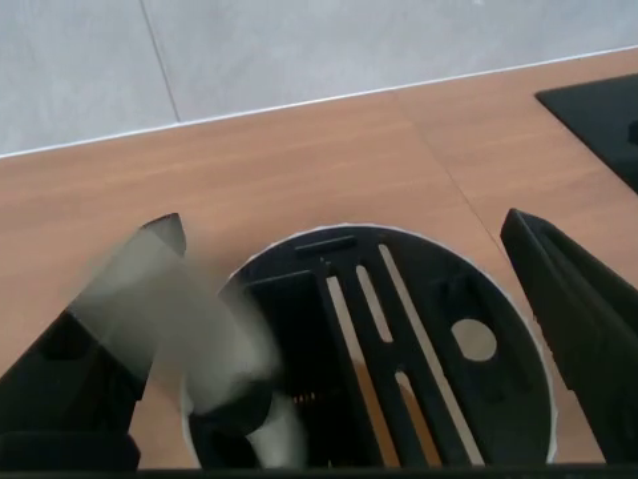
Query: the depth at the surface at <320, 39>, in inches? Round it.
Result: 23
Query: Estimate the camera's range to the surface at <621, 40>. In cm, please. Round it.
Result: 71
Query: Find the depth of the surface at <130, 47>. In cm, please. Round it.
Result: 52
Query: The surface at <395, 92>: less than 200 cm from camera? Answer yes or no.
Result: yes
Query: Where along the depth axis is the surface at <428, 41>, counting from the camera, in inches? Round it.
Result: 24
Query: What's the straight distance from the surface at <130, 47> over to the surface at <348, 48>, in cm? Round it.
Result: 28
